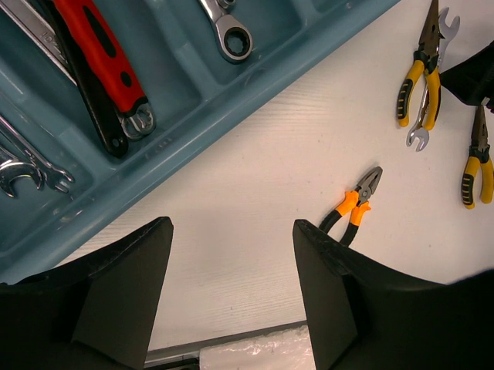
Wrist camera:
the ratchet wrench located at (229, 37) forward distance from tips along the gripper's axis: 9.1 in
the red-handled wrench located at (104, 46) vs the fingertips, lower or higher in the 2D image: Higher
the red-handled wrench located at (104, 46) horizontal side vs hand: Left
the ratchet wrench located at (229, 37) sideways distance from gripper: 0.4 in to the left
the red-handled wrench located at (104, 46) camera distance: 9.7 in
